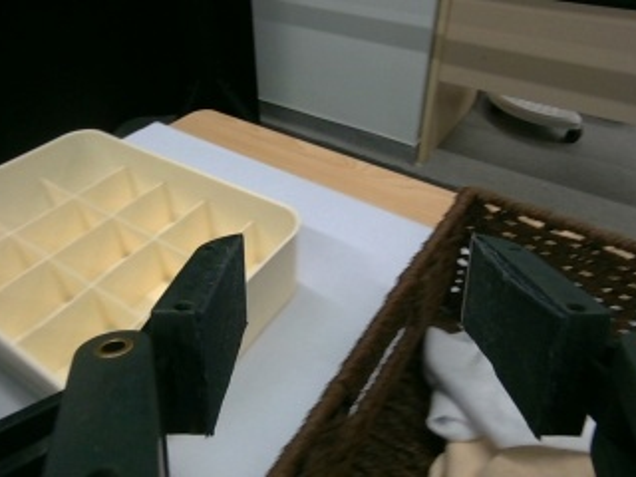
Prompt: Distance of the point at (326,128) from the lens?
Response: roughly 1.72 metres

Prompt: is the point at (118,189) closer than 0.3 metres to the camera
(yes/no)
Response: no

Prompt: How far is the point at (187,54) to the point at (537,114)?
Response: roughly 1.31 metres

